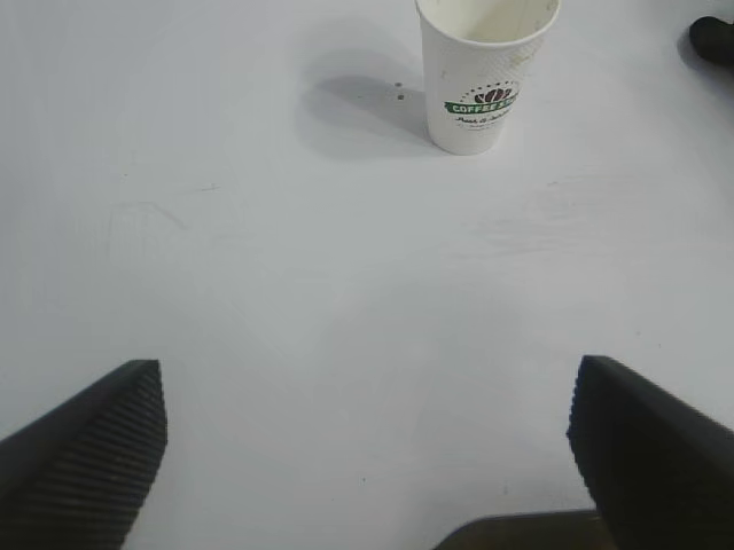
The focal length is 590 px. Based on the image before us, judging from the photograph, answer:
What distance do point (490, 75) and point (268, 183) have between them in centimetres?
17.7

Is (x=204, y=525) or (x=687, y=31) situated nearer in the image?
(x=204, y=525)

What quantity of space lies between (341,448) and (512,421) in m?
0.103

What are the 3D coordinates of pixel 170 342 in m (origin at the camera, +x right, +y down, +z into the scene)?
(-0.130, 0.053, 0.379)

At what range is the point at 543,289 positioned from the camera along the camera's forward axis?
1.295 feet

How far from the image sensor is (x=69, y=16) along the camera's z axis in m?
0.522

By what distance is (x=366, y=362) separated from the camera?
372 mm

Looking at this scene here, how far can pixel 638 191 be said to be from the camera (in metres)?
0.432

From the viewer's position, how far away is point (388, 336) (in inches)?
14.95

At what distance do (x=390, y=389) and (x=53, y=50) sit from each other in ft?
1.323

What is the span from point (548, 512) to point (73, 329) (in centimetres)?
31.0

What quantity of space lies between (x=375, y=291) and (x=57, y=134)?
27.9 cm

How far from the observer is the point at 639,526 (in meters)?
0.100

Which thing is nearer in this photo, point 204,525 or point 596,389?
point 596,389

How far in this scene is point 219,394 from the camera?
1.190 feet

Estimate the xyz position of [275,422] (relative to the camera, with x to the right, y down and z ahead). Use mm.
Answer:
(-59, 97, 355)

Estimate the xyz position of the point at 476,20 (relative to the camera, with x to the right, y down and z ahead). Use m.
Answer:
(0.070, -0.164, 0.406)

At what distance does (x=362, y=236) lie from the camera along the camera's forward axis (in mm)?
416

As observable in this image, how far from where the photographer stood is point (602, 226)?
418 mm

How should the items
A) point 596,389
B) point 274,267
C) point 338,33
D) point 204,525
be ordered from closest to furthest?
point 596,389
point 204,525
point 274,267
point 338,33

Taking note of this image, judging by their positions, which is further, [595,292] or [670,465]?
[595,292]

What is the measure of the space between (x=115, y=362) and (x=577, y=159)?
1.155 feet

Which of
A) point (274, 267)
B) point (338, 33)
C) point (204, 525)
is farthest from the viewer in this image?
point (338, 33)
